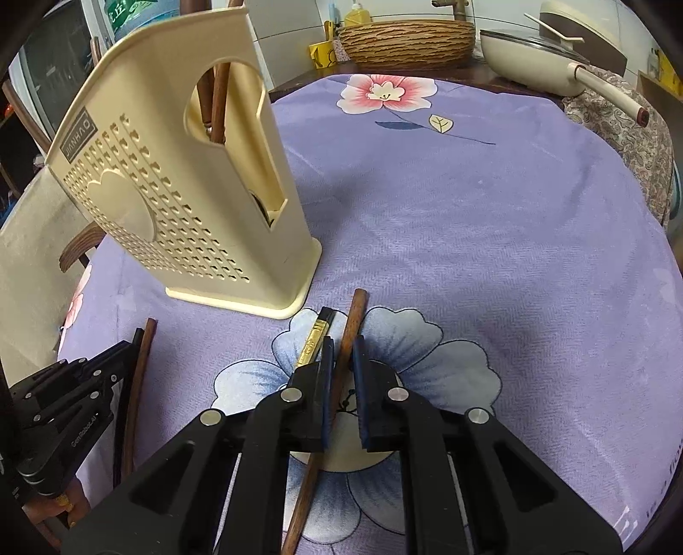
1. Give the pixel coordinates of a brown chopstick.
(352, 320)
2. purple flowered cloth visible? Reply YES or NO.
YES.
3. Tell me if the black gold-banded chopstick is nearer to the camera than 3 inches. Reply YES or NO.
NO.
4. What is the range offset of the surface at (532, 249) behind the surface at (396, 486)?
2.0 inches.
